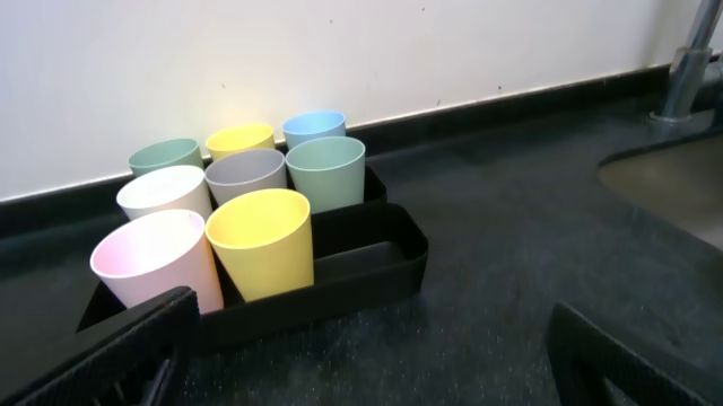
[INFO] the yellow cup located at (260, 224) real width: 2.5 inches
